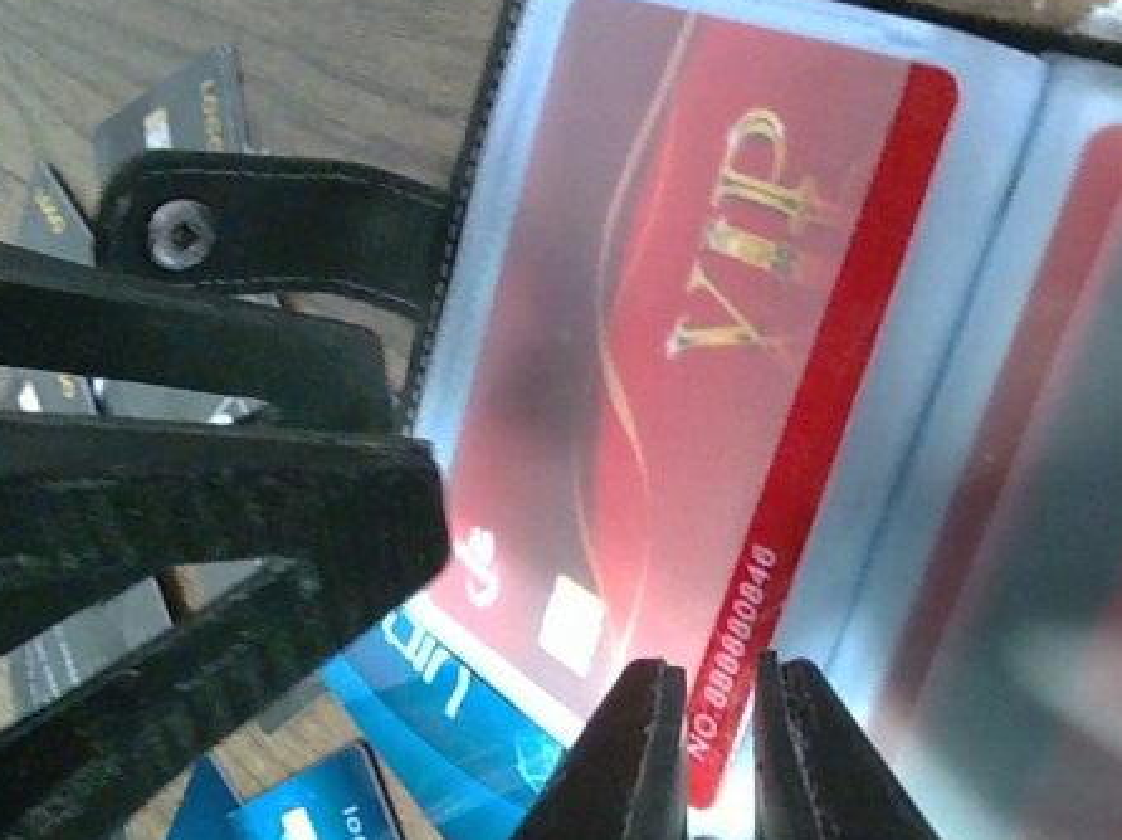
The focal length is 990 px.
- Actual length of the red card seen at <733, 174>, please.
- Around 8.6 centimetres
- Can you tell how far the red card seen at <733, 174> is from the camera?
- Around 10.9 centimetres
